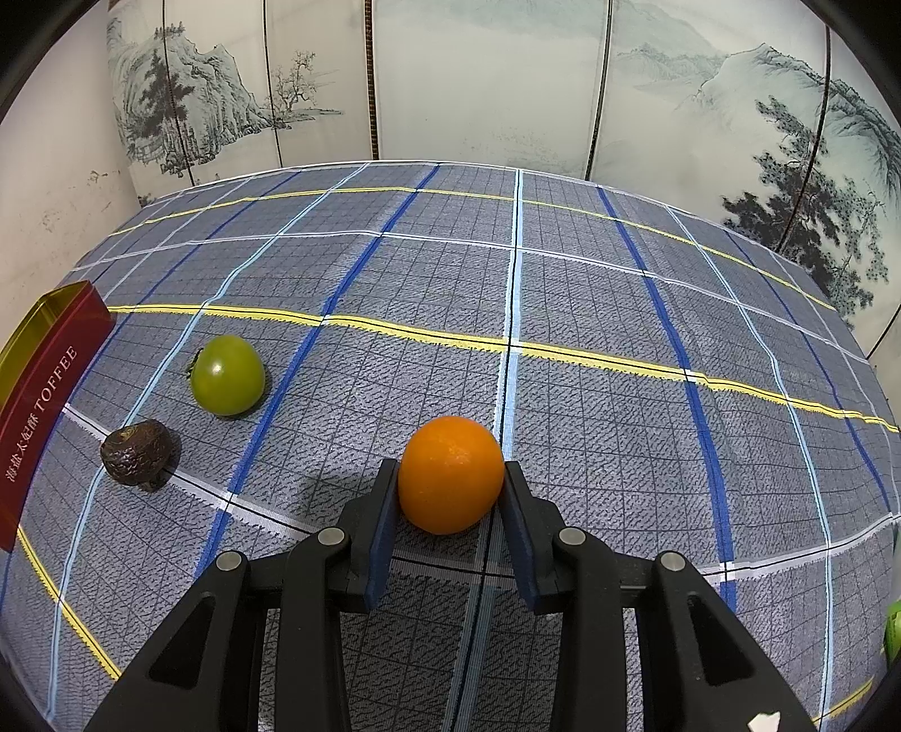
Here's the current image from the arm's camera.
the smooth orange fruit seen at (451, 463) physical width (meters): 0.032
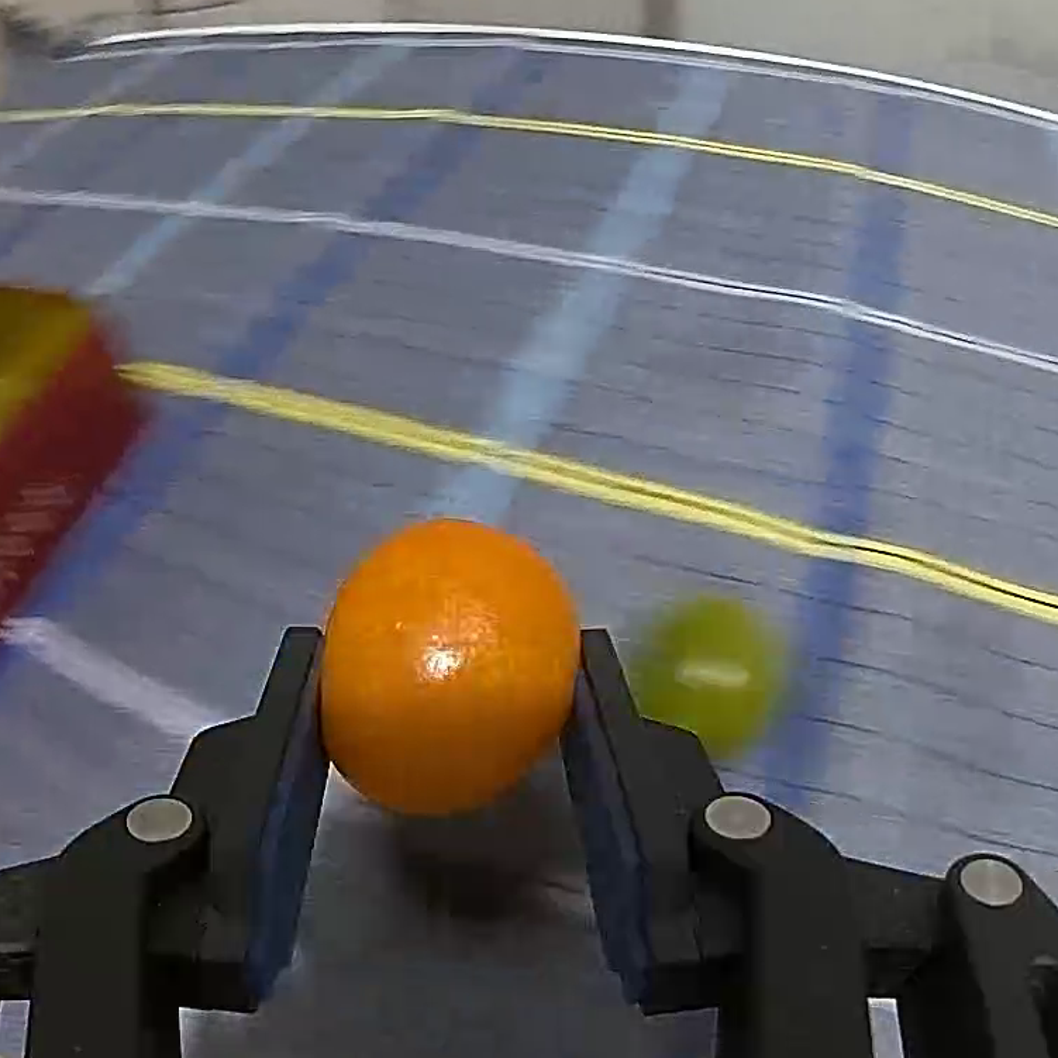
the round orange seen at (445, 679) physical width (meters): 0.031
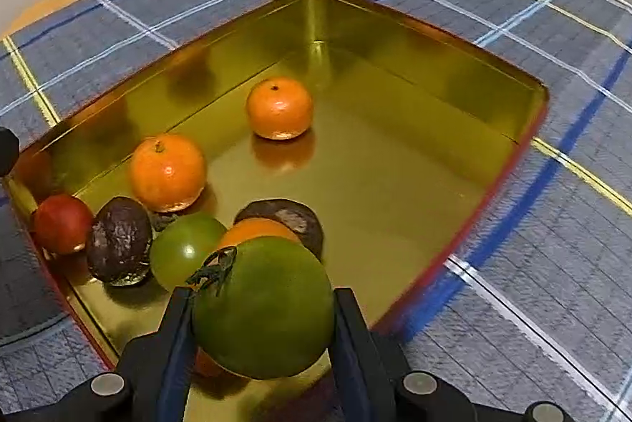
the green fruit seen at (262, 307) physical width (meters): 0.034
